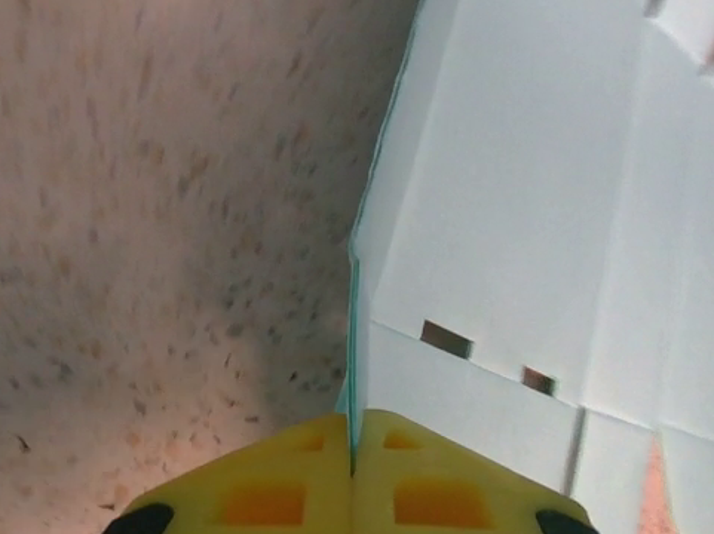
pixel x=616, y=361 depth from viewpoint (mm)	194
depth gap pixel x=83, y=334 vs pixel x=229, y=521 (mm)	51
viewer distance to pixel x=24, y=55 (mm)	118
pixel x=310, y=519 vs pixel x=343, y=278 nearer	pixel x=310, y=519
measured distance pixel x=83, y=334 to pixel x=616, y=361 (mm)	161
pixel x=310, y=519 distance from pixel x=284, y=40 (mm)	121
